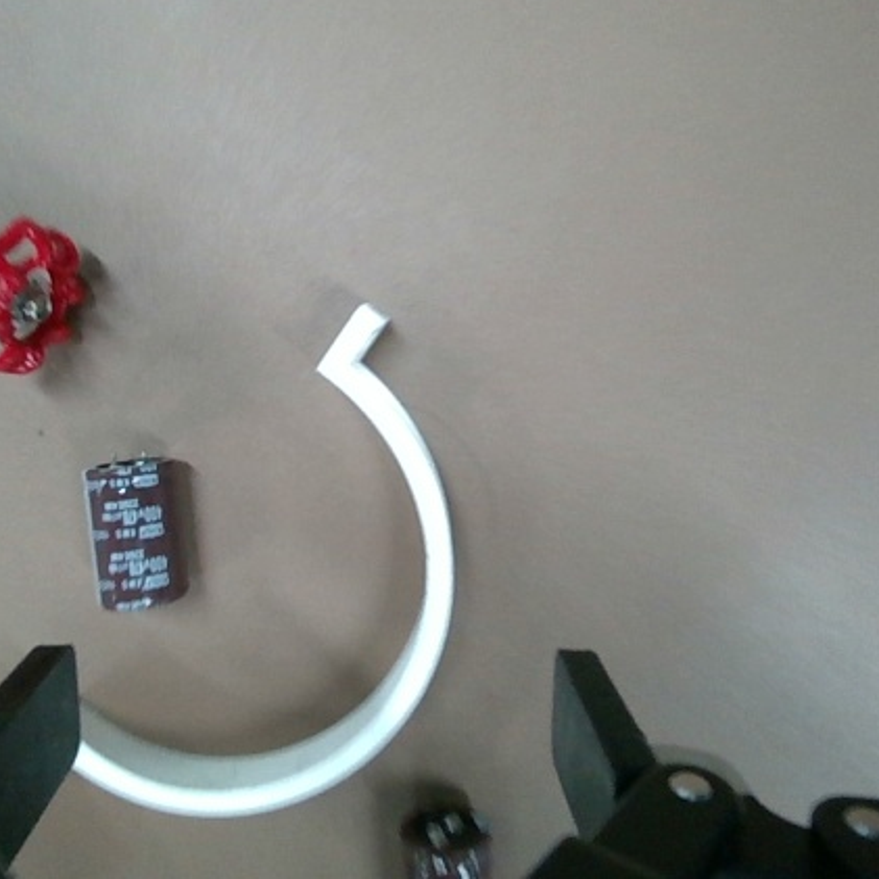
Is the white curved bracket at (153, 775) rightward of where the gripper currently is? Answer yes or no. No
How far does the hand need to go straight ahead to be even with the white curved bracket at (153, 775) in m? Round it. Approximately 0.10 meters
Is the electrolytic capacitor at (134, 497) to the gripper's left or to its right? Left
how far till the fingertips are even with the electrolytic capacitor at (134, 497)
I need it in m. Round it. Approximately 0.10 meters
